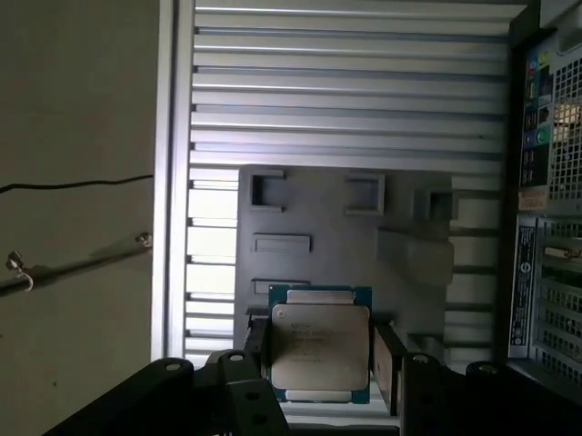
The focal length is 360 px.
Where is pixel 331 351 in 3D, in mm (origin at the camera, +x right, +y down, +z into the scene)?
(17, 56, 155)

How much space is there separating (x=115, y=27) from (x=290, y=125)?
3.773 feet

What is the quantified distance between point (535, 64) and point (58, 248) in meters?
1.376

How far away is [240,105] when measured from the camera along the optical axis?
1.226ft

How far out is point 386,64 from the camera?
368 mm

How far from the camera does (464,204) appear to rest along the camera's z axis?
371 mm

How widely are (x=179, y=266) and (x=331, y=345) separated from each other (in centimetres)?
26.3

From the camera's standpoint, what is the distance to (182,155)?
375mm

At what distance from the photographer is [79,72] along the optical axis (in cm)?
119.8

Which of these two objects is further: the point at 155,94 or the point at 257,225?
the point at 155,94

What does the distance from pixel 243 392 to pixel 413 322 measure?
1.041 feet

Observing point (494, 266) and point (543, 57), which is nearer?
point (543, 57)

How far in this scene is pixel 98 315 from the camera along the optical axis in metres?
1.228

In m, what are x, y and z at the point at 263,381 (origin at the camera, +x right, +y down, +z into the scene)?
(-0.008, 0.044, 0.098)

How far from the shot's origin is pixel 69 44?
3.927 feet

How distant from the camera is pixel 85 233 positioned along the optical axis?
1215 millimetres

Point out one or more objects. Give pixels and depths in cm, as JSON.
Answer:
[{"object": "cpu", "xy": [319, 345], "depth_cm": 15.5}, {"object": "grey fixture plate", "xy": [314, 216], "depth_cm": 36.8}]
